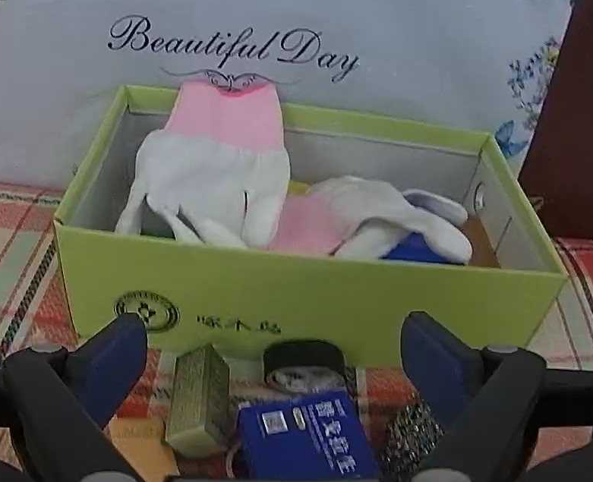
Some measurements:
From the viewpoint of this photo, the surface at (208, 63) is 14.8 inches away.
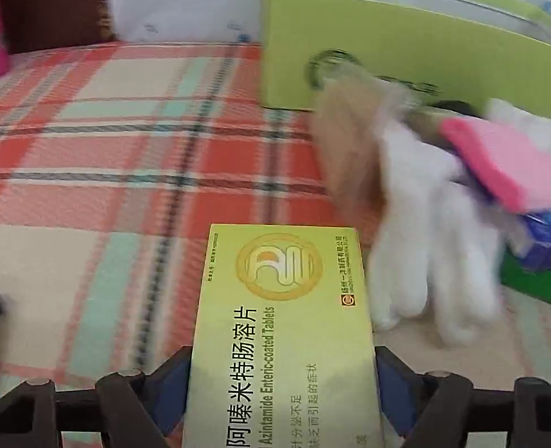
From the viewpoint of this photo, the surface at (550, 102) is 10.2 inches away.
